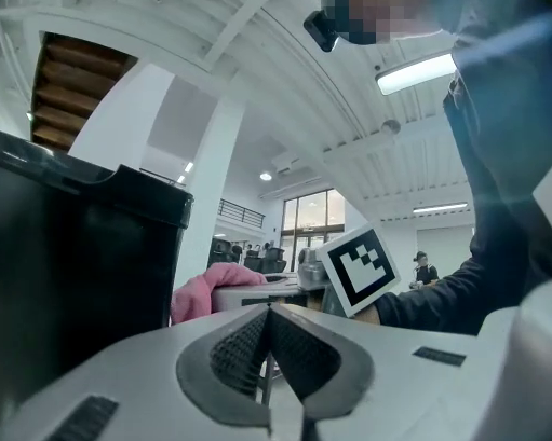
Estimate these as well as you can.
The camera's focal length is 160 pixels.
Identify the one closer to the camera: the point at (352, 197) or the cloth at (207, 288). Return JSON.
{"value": "cloth at (207, 288)"}
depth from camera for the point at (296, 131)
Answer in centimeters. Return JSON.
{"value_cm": 190}
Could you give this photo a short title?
Gripper's view of a bright indoor workspace
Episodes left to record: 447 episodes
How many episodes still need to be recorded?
447 episodes
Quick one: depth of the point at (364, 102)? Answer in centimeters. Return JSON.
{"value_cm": 147}
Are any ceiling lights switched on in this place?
Yes, several are lit.
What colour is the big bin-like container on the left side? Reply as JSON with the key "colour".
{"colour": "black"}
